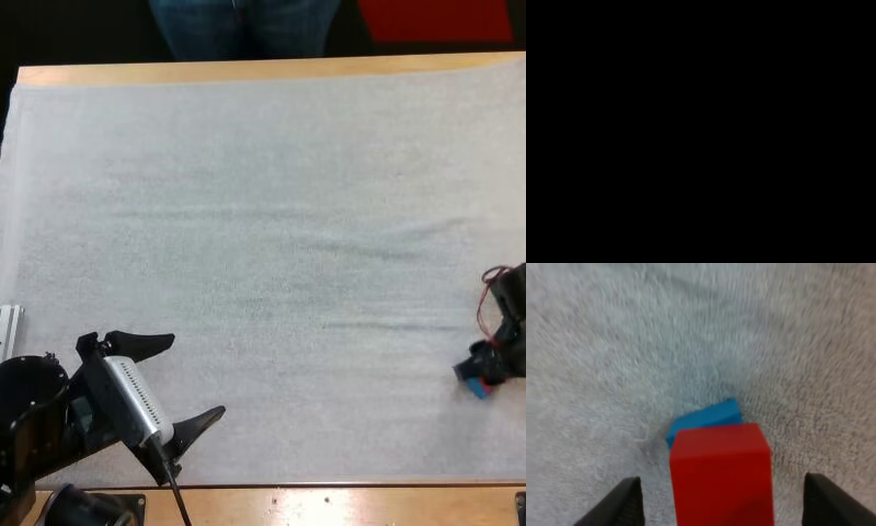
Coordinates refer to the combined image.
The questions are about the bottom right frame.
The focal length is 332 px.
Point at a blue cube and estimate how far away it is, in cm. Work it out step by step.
Pixel: (706, 418)
Edge pixels: (665, 435), (739, 409)
Apparent size = √((739 - 665)² + (435 - 409)²) = 78 px
Actual size ≈ 4.0 cm
Depth = focal length × actual size / apparent size = 332 × 4.0 / 78 = 17.0 cm
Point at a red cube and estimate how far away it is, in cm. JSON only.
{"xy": [720, 473], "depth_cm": 12.1}
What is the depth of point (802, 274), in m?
0.17
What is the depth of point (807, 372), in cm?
19.2
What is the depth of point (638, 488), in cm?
11.3
